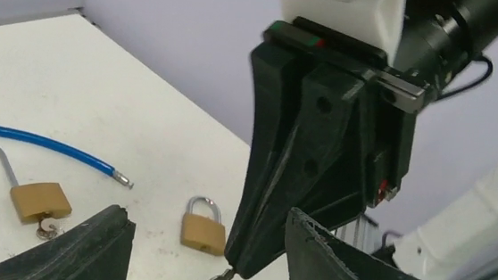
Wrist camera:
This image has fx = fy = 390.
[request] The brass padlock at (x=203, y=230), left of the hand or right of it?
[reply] Left
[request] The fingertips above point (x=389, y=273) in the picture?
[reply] Yes
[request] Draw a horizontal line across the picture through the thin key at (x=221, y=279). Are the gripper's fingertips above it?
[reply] Yes
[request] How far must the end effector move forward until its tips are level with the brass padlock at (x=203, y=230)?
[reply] 0.200 m
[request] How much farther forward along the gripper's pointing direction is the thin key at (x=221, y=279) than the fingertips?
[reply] 0.011 m
